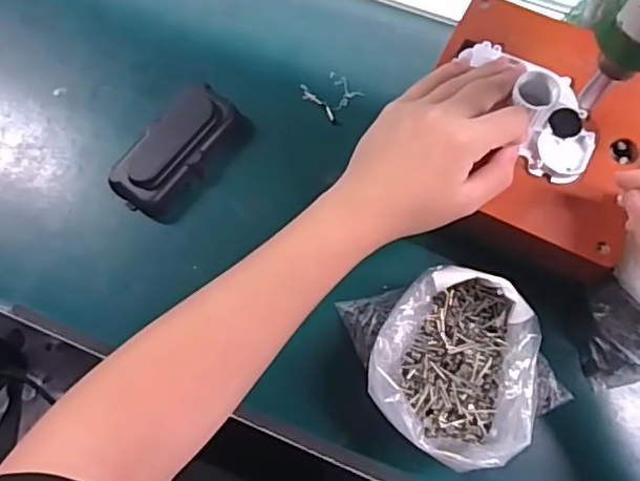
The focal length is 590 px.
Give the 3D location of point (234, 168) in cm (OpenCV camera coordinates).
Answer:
(-6.5, -5.4, 44.9)

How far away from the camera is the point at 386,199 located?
1.109ft

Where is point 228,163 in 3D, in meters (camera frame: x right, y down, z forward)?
(-0.070, -0.058, 0.448)

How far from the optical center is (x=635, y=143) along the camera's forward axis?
37.2 cm

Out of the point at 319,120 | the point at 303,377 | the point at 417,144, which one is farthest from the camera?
the point at 319,120

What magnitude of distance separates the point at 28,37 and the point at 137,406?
1.144 ft

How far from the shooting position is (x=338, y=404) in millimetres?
404

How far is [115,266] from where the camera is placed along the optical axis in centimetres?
43.9

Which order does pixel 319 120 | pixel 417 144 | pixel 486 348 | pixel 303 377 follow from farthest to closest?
pixel 319 120 → pixel 303 377 → pixel 486 348 → pixel 417 144

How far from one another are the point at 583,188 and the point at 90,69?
0.383m

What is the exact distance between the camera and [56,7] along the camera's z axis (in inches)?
19.78

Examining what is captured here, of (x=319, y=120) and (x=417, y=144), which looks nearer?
(x=417, y=144)

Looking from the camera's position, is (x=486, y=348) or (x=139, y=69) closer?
(x=486, y=348)

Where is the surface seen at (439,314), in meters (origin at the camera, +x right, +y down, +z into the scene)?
(0.075, 0.047, 0.375)

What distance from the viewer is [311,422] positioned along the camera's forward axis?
400mm

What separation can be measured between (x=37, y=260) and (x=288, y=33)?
0.268 m

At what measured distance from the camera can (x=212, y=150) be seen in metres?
0.443

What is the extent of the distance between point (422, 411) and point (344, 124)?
0.224 m

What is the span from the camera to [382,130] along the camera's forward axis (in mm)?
354

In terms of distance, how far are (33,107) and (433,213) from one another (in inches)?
13.26

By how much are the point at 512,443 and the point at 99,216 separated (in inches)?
12.90

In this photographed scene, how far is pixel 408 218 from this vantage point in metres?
0.343
